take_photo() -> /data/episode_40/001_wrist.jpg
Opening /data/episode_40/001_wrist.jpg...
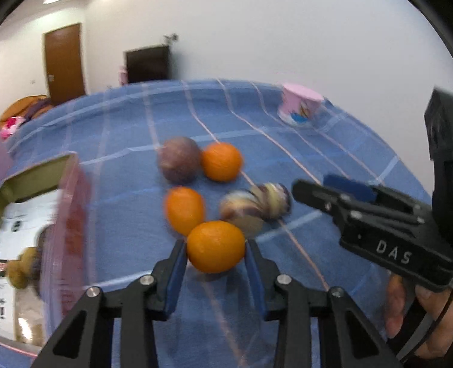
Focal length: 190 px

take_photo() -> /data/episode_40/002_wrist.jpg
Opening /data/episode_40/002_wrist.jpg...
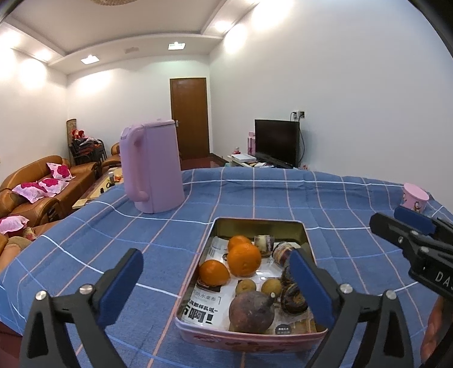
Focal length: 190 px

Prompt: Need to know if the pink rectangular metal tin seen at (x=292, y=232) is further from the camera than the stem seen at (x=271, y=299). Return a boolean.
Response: True

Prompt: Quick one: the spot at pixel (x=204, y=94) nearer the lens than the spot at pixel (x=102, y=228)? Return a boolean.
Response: False

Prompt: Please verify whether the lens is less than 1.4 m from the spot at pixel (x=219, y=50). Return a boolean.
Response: False

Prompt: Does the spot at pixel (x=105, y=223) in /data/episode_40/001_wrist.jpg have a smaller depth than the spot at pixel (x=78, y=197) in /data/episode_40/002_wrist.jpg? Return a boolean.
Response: True

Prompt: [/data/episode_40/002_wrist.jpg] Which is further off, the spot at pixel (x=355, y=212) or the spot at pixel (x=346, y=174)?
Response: The spot at pixel (x=346, y=174)

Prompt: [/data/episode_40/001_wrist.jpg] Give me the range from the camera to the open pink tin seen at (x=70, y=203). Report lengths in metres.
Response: About 0.117 m

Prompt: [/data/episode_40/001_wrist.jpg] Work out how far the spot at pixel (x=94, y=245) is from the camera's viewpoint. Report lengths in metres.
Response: About 0.124 m

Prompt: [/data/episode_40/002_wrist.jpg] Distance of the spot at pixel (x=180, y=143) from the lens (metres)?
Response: About 4.291 m

